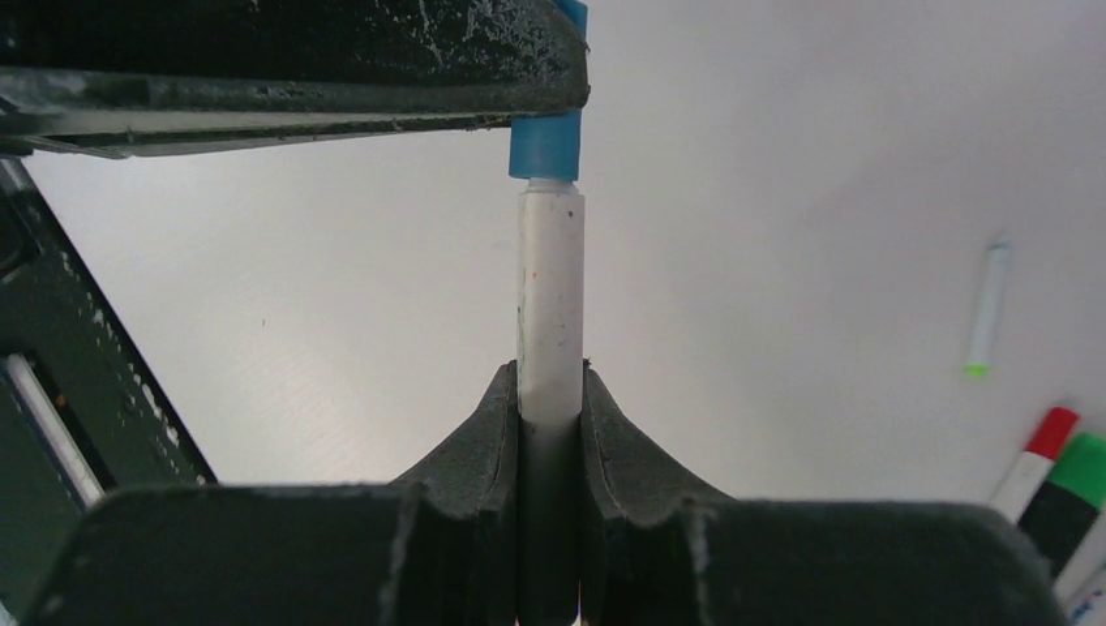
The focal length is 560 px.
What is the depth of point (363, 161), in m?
0.327
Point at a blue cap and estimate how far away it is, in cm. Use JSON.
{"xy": [543, 136], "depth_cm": 9.6}
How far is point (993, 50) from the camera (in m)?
0.328
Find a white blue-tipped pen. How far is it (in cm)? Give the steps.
Pixel: (989, 305)
Edge pixels: (975, 377), (1003, 235)
Size in the image = sqrt((1003 - 975)^2 + (377 - 235)^2) = 145 px
Real size: about 8.3 cm
Depth = focal length * real size / size in the image = 560 * 8.3 / 145 = 32.1 cm
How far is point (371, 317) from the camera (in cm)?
31.5
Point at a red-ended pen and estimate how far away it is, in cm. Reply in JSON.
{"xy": [1034, 462], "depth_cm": 28.9}
